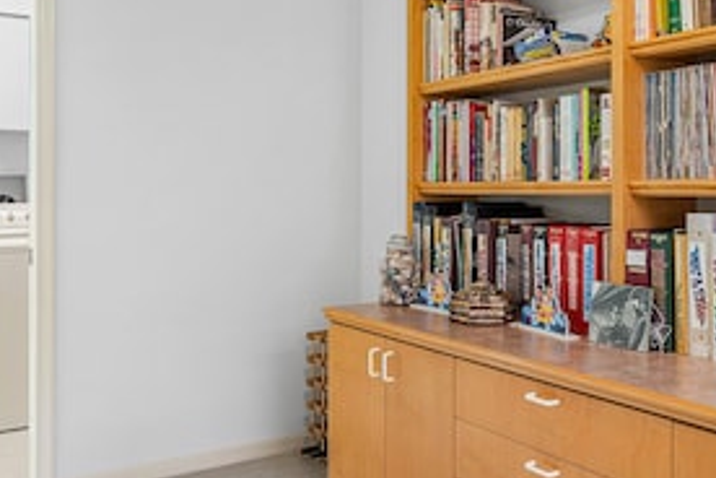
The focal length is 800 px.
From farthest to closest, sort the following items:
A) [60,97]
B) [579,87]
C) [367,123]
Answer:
[367,123]
[60,97]
[579,87]

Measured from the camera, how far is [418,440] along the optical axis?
229cm

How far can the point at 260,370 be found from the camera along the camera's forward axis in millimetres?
3503

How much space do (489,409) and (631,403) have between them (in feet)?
1.57

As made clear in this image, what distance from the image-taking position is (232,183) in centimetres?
339

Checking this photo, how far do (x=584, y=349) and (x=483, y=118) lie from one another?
3.16 feet

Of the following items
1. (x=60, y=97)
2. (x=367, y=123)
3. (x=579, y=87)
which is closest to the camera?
(x=579, y=87)

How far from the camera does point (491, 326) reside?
231 centimetres

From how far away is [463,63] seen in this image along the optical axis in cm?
268

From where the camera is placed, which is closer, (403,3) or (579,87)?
(579,87)

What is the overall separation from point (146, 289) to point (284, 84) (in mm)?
1018

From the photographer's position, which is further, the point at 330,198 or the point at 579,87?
the point at 330,198

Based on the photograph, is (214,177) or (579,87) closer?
(579,87)

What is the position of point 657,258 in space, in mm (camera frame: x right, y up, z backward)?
(740, -46, -1924)

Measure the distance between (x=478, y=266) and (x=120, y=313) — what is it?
4.76ft

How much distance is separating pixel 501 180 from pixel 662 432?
1164mm

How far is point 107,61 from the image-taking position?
3.11m

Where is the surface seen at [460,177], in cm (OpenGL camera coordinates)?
(36, 21, -274)

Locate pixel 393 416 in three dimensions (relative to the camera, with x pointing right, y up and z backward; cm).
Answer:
(11, -52, -241)

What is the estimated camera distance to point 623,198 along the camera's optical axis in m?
1.99

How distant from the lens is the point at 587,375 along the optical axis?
1706 millimetres

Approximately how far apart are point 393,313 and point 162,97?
1.34m

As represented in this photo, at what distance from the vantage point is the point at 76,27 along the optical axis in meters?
3.04
